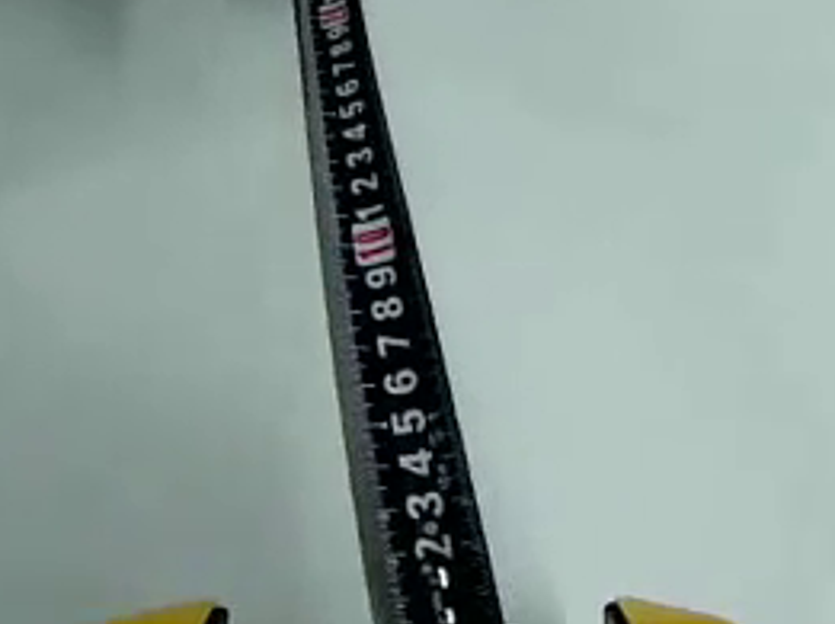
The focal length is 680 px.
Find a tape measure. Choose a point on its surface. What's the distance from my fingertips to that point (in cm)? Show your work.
Where the fingertips would meet: pixel (444, 600), depth: about 12.5 cm
Tape measure: pixel (407, 462), depth: about 14.7 cm
Forward = object depth - fingertip depth = 14.7 - 12.5 = 2.2 cm
Right of the fingertips: about -0.8 cm
Down from the fingertips: about -2.4 cm
Straight-line distance = sqrt(forward^2 + right^2 + down^2) = sqrt(2.2^2 + (-0.8)^2 + (-2.4)^2) = 3.4 cm
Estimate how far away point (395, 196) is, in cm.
18.1
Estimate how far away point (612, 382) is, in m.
0.174
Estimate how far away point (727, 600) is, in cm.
14.7
